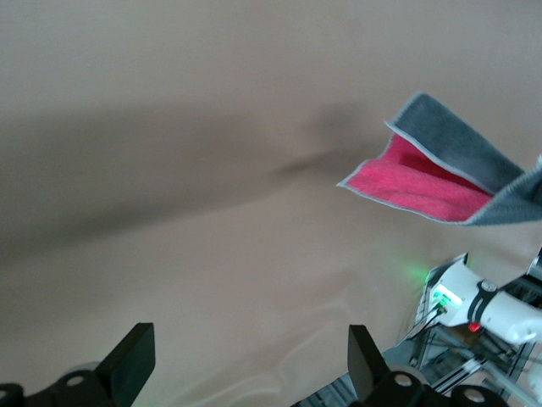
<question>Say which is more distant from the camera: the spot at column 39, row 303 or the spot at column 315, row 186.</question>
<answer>The spot at column 315, row 186.</answer>
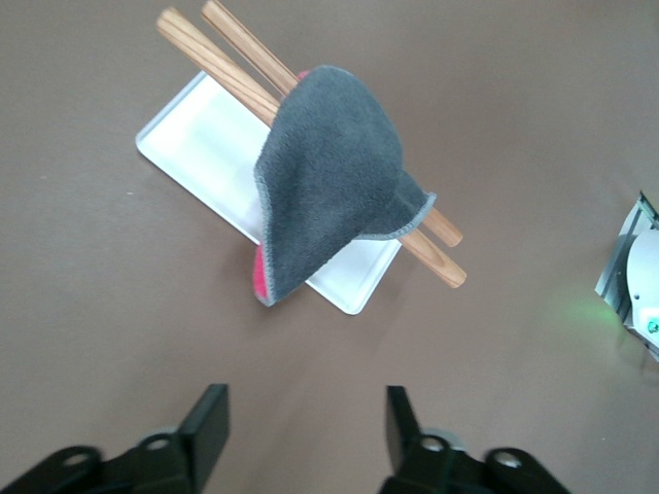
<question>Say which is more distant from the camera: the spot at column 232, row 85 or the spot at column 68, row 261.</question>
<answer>The spot at column 68, row 261.</answer>
